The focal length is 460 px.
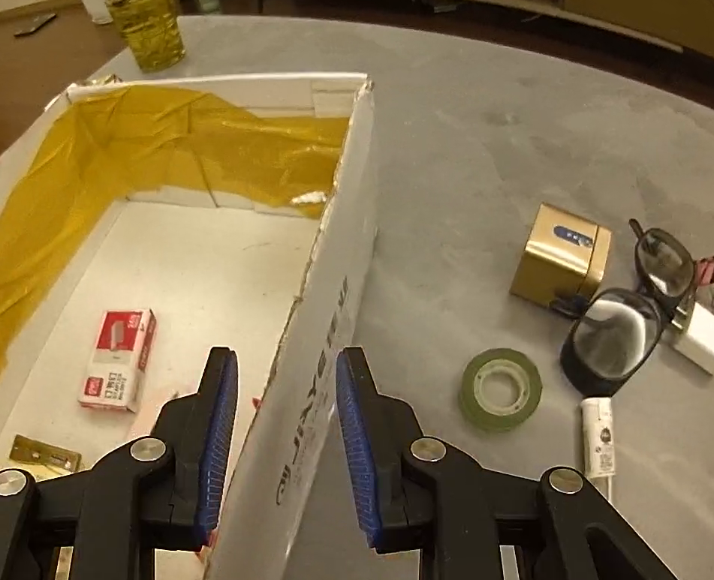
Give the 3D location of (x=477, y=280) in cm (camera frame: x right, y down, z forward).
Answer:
(8.1, -0.5, 30.1)

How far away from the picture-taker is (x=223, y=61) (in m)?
0.494

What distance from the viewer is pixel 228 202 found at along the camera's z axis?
334mm

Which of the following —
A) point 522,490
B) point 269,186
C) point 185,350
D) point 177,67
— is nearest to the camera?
point 522,490

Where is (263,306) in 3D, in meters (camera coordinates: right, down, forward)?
(-0.060, 0.011, 0.295)

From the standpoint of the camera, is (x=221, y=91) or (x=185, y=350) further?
(x=185, y=350)

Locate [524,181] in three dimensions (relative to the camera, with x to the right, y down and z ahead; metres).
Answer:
(0.137, -0.083, 0.348)

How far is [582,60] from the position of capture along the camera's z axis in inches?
48.89

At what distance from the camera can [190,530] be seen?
0.065 m

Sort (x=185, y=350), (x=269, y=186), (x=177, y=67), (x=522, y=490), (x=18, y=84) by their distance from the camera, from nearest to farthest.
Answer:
(x=522, y=490)
(x=185, y=350)
(x=269, y=186)
(x=177, y=67)
(x=18, y=84)

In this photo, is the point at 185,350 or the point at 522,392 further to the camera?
the point at 185,350

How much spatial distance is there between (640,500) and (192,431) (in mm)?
254

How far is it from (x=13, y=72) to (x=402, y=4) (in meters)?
1.924

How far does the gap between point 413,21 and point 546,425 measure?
157.7cm

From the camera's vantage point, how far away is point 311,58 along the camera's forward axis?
479mm

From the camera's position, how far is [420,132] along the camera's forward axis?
1.272 feet

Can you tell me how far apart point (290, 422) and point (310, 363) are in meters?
0.025

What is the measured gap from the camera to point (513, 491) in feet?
0.250

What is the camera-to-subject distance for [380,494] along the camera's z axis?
0.244ft

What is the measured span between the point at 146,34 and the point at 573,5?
1255 millimetres

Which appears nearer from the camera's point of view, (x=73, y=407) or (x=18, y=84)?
(x=73, y=407)

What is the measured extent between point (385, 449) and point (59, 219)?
31.2 centimetres

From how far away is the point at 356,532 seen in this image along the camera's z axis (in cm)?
21.9
